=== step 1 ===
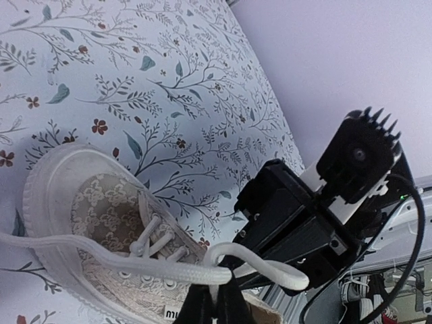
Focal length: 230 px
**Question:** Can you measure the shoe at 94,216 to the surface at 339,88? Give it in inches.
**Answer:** 25.7

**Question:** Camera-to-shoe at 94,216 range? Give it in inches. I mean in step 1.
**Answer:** 5.3

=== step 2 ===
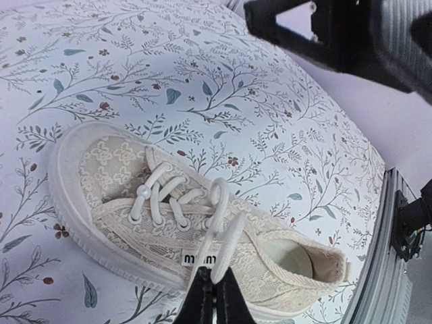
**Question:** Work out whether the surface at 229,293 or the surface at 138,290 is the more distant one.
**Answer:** surface at 138,290

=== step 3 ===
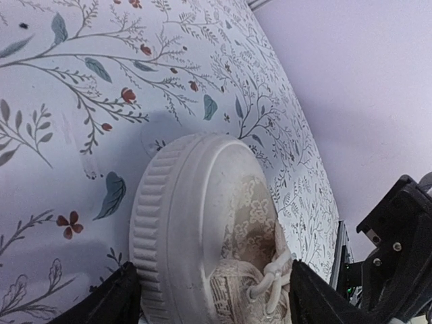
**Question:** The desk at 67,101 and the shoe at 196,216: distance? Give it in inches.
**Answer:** 3.5

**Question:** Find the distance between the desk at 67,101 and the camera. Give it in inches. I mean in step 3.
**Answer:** 4.1

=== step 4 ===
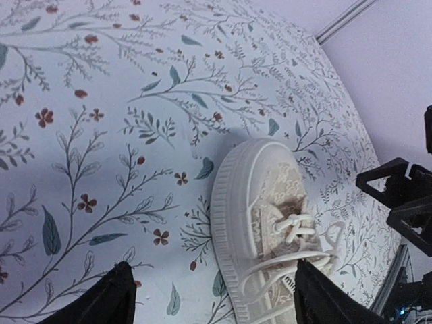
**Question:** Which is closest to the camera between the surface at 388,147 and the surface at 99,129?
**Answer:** surface at 99,129

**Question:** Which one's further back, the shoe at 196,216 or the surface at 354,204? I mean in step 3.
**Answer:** surface at 354,204

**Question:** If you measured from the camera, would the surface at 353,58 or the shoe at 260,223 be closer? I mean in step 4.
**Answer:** shoe at 260,223

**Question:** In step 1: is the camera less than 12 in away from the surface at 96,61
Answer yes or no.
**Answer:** yes

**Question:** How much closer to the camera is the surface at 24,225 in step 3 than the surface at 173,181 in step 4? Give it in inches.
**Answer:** 4.9

